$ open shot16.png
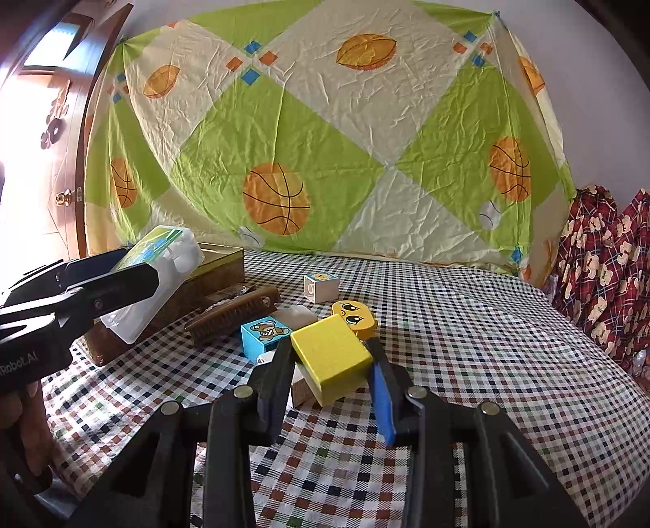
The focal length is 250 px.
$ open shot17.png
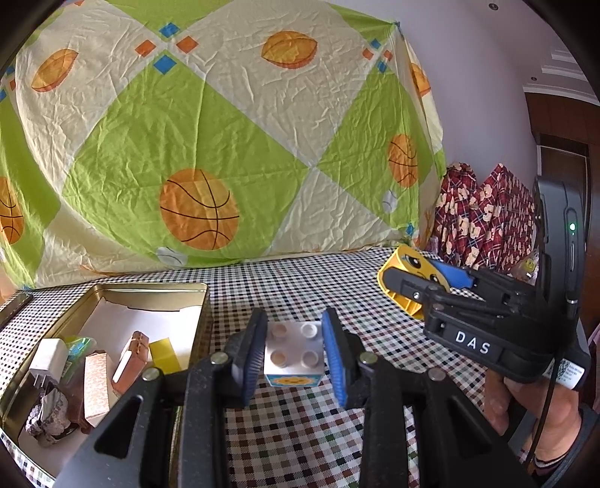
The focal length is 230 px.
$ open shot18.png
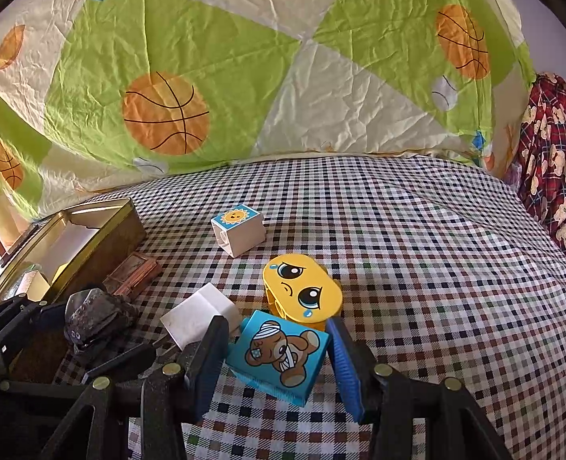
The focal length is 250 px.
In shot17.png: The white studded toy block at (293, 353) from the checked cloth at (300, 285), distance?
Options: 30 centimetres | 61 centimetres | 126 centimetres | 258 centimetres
30 centimetres
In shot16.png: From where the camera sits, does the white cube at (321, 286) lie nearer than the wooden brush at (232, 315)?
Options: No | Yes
No
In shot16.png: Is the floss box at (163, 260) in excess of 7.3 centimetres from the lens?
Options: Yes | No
Yes
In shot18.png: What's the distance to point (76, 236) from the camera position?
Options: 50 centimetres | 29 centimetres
29 centimetres
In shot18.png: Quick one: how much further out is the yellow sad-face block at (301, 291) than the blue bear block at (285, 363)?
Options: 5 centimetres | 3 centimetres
5 centimetres
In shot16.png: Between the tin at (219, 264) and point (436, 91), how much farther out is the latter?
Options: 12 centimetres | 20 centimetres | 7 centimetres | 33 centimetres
7 centimetres
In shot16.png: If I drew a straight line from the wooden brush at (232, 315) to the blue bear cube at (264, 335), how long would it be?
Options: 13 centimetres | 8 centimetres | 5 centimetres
5 centimetres
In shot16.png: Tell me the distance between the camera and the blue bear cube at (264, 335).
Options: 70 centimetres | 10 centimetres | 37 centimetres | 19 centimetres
19 centimetres
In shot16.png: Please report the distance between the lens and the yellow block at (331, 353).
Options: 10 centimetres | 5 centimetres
10 centimetres
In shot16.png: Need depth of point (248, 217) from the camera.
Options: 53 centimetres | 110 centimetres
53 centimetres
